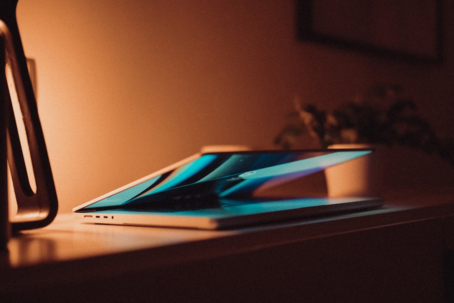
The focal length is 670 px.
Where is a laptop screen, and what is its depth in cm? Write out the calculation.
Pixel: (223, 176)
Edge pixels: (76, 211), (368, 149)
Span in pixels = sqrt((368 - 76)^2 + (211 - 149)^2) = 299 px
True span ≈ 36.0 cm
Distance from the camera = focal length * true span / span in pixels = 670 * 36.0 / 299 = 80.7 cm
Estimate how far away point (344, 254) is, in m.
0.767
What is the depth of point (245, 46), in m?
1.249
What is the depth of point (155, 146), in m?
1.097
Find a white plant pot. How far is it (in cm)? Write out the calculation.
Pixel: (357, 173)
Edge pixels: (328, 190), (386, 157)
Span in pixels = sqrt((386 - 328)^2 + (190 - 157)^2) = 67 px
True span ≈ 10.3 cm
Distance from the camera = focal length * true span / span in pixels = 670 * 10.3 / 67 = 103.0 cm
